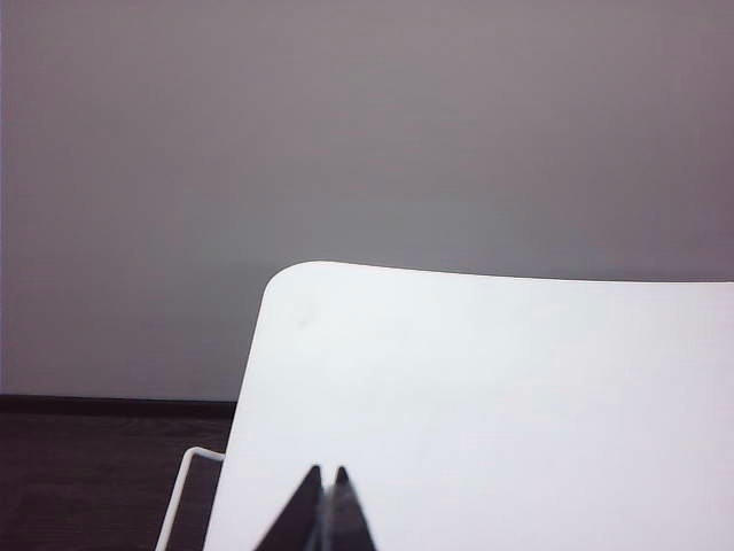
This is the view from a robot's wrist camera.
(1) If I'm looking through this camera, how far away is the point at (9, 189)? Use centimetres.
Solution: ~79.8 centimeters
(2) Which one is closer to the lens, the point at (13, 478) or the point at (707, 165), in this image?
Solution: the point at (707, 165)
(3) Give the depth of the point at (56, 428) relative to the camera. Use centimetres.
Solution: ~107.9 centimeters
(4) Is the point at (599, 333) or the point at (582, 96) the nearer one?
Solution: the point at (599, 333)
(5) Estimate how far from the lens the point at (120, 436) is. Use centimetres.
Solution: ~107.0 centimeters
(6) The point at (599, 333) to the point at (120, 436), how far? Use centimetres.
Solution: ~99.5 centimeters
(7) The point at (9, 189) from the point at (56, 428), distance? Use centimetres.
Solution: ~53.6 centimeters
